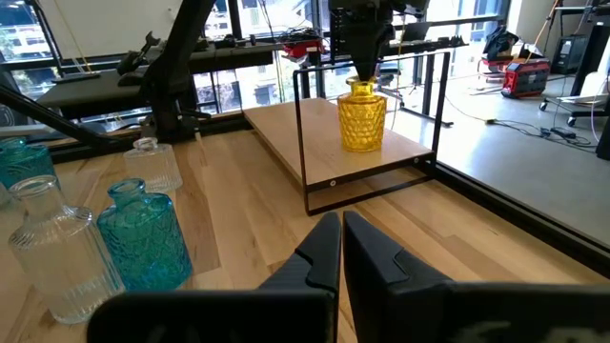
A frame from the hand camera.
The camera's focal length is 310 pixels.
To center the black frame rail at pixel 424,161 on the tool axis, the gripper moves 16 centimetres right and 9 centimetres down.
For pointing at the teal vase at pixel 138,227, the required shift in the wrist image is down.
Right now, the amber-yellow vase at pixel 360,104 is 34 centimetres from the gripper tips.
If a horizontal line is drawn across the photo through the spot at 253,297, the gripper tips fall above it.
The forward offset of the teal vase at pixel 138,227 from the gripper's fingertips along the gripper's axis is 13 centimetres.
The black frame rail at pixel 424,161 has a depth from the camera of 47 centimetres.
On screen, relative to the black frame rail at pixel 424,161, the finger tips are lower.
